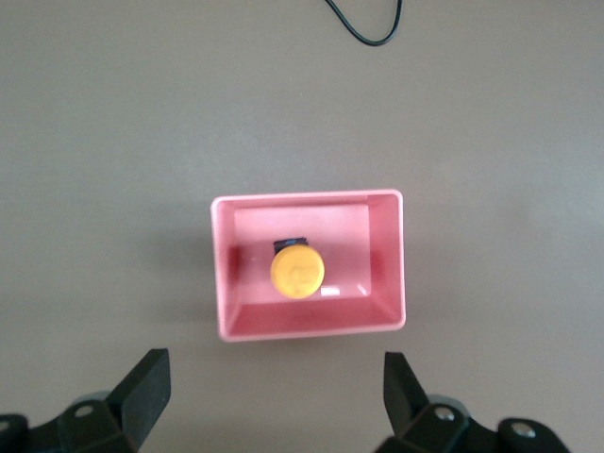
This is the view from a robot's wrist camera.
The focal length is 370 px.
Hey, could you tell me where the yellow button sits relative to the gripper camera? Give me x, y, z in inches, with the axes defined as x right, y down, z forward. (-0.2, 1.1, 10.4)
